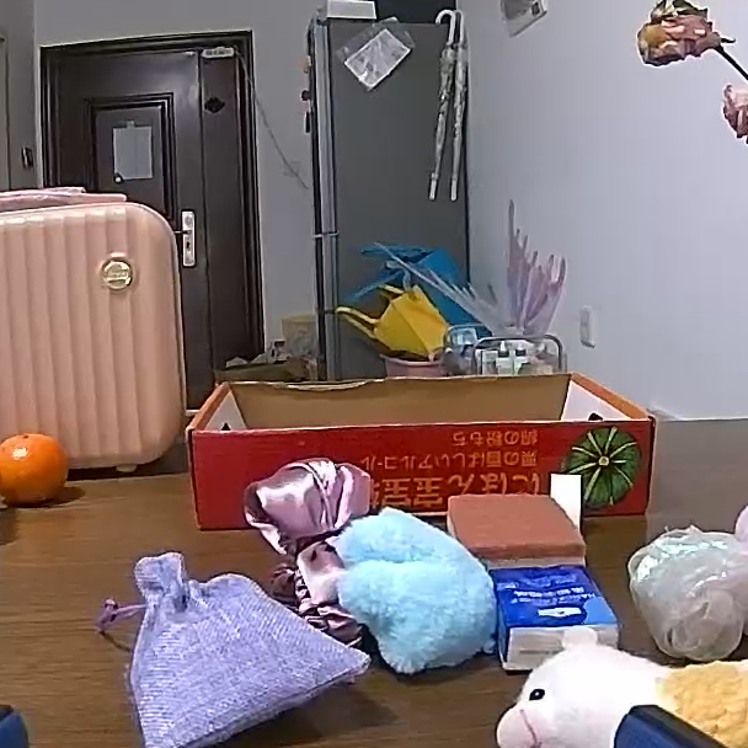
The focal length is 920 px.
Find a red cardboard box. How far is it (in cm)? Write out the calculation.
Position in the image: (475, 433)
Endpoints: (191, 457), (653, 441)
Apparent size = sqrt((653 - 191)^2 + (457 - 441)^2) = 462 px
Actual size ≈ 32.2 cm
Distance from the camera = focal length * actual size / apparent size = 920 * 32.2 / 462 = 64.1 cm
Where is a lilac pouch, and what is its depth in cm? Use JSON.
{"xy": [222, 661], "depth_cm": 36.5}
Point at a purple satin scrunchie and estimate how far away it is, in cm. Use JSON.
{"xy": [311, 500], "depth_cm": 46.7}
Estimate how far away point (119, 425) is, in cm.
77.9
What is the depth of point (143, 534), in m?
0.63
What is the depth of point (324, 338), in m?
3.44
